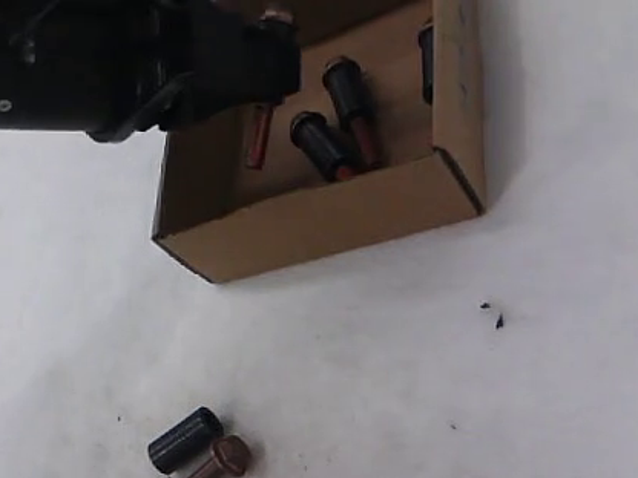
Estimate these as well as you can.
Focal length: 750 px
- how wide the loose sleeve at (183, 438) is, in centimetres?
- Approximately 1.8 centimetres
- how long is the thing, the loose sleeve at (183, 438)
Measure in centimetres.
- Approximately 3.6 centimetres
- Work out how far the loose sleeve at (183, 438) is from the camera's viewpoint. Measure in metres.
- Approximately 0.343 metres
